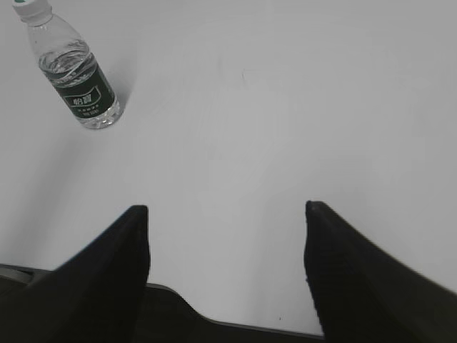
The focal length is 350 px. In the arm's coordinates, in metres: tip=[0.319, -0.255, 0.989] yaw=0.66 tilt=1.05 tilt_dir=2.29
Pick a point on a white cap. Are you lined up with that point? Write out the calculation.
White cap: at (36, 12)
Going straight down, the gripper lands at: (246, 339)
Error right in the image ≈ -0.190 m
Error up in the image ≈ 0.270 m
Image right, in the arm's axes = (cos(yaw), sin(yaw)) = (cos(0.66), sin(0.66)) = (0.790, 0.613)
Image up, in the arm's axes = (-sin(yaw), cos(yaw)) = (-0.613, 0.790)
Move = error right * image right + error up * image up = -0.190 * (0.790, 0.613) + 0.270 * (-0.613, 0.790) = (-0.316, 0.097) m
Target = tip + move = (0.319, -0.255) + (-0.316, 0.097) = (0.003, -0.158) m
Length of the move = sqrt((-0.316)^2 + 0.097^2) = 0.331 m
Lined up (within 0.02 m)? 0.331 >= 0.02, so no
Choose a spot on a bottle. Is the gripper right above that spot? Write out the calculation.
Bottle: at (64, 56)
Going straight down, the gripper lands at: (246, 339)
Error right in the image ≈ -0.175 m
Error up in the image ≈ 0.254 m
Image right, in the arm's axes = (cos(yaw), sin(yaw)) = (cos(0.66), sin(0.66)) = (0.790, 0.613)
Image up, in the arm's axes = (-sin(yaw), cos(yaw)) = (-0.613, 0.790)
Move = error right * image right + error up * image up = -0.175 * (0.790, 0.613) + 0.254 * (-0.613, 0.790) = (-0.294, 0.093) m
Target = tip + move = (0.319, -0.255) + (-0.294, 0.093) = (0.025, -0.162) m
Length of the move = sqrt((-0.294)^2 + 0.093^2) = 0.308 m
Lined up (within 0.02 m)? 0.308 >= 0.02, so no
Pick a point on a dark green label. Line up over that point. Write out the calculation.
Dark green label: at (89, 98)
Going straight down, the gripper lands at: (246, 339)
Error right in the image ≈ -0.171 m
Error up in the image ≈ 0.251 m
Image right, in the arm's axes = (cos(yaw), sin(yaw)) = (cos(0.66), sin(0.66)) = (0.790, 0.613)
Image up, in the arm's axes = (-sin(yaw), cos(yaw)) = (-0.613, 0.790)
Move = error right * image right + error up * image up = -0.171 * (0.790, 0.613) + 0.251 * (-0.613, 0.790) = (-0.289, 0.093) m
Target = tip + move = (0.319, -0.255) + (-0.289, 0.093) = (0.030, -0.162) m
Length of the move = sqrt((-0.289)^2 + 0.093^2) = 0.304 m
Already lined up (within 0.02 m)? 0.304 >= 0.02, so no
